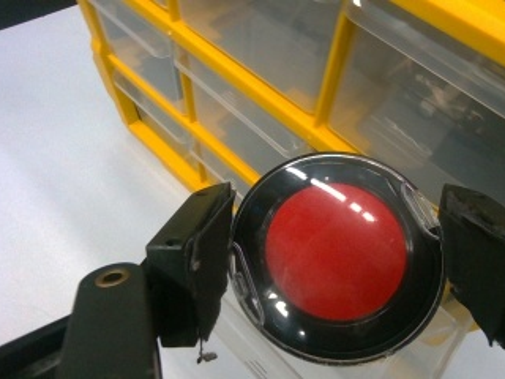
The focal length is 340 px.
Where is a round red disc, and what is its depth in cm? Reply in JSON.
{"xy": [335, 248], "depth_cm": 8.5}
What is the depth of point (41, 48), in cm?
48.8
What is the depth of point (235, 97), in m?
0.215
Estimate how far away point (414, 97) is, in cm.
14.4
